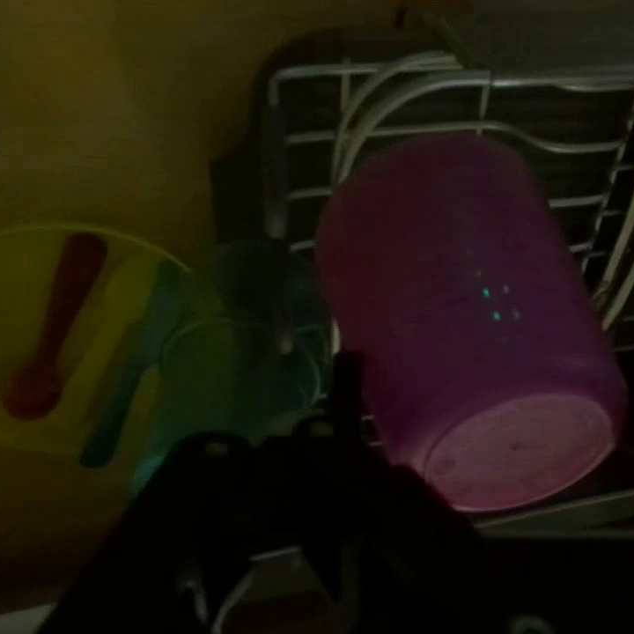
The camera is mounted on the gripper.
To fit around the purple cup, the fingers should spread 0.059 metres.
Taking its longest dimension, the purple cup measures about 0.099 metres.
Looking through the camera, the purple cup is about 0.151 metres away.
